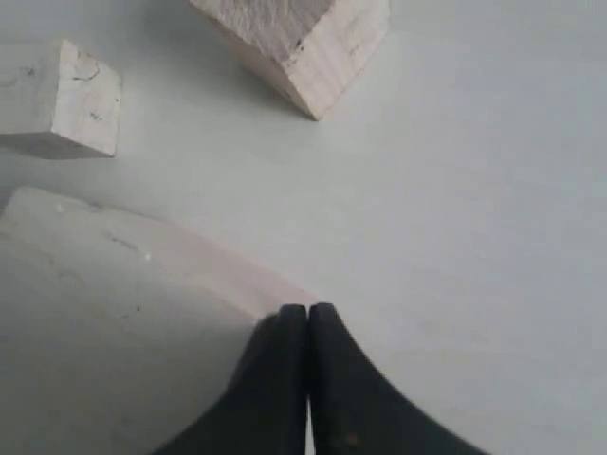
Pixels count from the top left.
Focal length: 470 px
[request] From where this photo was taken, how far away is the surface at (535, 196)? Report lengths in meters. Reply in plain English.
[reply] Measured from the camera, the surface at (535, 196) is 0.172 m away.
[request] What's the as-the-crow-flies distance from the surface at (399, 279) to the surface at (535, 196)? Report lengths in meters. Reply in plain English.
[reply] The distance separating the surface at (399, 279) and the surface at (535, 196) is roughly 0.058 m.
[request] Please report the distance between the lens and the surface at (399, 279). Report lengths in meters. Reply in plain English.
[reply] The camera is separated from the surface at (399, 279) by 0.180 m.
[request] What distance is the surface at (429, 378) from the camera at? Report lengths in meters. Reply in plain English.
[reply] By my estimate, the surface at (429, 378) is 0.171 m from the camera.
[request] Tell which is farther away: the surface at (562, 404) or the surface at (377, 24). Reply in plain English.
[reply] From the camera's viewpoint, the farther of the surface at (562, 404) and the surface at (377, 24) is the surface at (377, 24).
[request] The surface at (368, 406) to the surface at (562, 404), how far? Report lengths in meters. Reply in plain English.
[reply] The estimated distance from the surface at (562, 404) to the surface at (368, 406) is 0.121 m.
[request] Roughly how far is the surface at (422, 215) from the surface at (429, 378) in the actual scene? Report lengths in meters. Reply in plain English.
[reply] The distance separating the surface at (422, 215) and the surface at (429, 378) is roughly 0.060 m.
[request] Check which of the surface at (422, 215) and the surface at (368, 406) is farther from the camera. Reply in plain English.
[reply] Of the surface at (422, 215) and the surface at (368, 406), the one farther from the camera is the surface at (422, 215).
